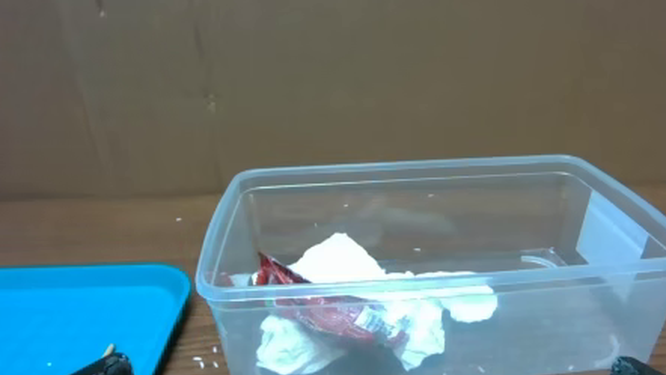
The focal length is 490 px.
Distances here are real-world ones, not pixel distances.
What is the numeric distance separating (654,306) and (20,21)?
2.204 feet

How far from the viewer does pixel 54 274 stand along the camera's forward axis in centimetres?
45.9

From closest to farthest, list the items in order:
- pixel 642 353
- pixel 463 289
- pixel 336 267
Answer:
pixel 463 289 < pixel 642 353 < pixel 336 267

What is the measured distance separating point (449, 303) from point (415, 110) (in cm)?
35.1

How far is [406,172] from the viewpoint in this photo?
44.0cm

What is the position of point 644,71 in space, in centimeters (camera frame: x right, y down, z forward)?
(37.9, -14.1, 57.0)

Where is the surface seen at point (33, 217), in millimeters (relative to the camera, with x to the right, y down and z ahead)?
(-360, 37, 612)

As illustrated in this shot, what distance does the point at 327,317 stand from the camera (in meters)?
0.29

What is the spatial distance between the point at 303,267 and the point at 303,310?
0.486 ft

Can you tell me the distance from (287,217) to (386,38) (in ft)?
0.82

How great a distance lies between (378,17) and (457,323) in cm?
37.7

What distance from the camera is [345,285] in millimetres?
280

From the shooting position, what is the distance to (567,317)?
301mm

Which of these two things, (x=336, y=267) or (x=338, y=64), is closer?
(x=336, y=267)

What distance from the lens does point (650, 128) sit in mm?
600

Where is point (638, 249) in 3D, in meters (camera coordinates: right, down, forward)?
(0.229, 0.046, 0.348)

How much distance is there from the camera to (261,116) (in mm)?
609

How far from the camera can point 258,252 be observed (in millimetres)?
432

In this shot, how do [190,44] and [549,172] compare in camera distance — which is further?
[190,44]

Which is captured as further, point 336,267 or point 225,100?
point 225,100

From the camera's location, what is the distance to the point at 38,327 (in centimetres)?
40.7

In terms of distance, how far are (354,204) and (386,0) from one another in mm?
247

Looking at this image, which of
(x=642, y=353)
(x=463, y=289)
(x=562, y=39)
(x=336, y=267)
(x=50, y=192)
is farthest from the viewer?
(x=50, y=192)
